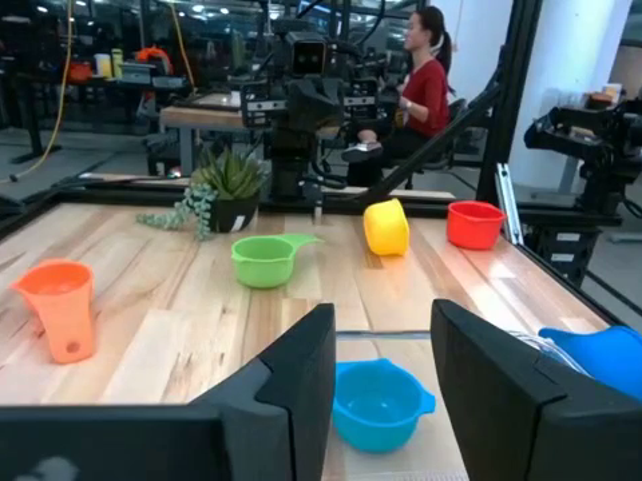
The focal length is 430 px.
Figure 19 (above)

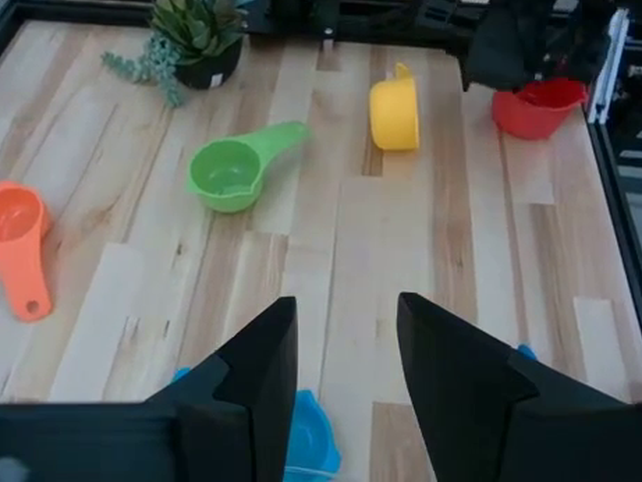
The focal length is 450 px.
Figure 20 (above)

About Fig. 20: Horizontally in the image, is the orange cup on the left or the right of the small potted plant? Left
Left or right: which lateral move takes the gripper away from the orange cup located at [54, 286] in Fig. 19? Right
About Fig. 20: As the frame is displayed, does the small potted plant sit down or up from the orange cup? Up
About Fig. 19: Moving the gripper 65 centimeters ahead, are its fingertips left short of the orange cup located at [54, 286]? No
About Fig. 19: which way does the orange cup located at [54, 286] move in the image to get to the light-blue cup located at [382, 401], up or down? Down
